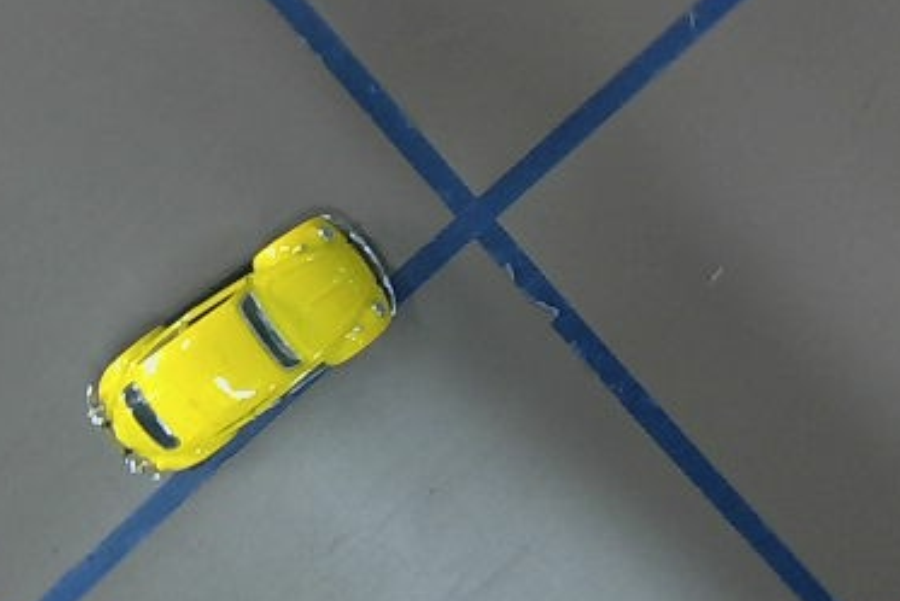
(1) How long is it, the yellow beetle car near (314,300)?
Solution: ~11.0 cm.
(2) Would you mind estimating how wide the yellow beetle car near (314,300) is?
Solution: ~4.1 cm.
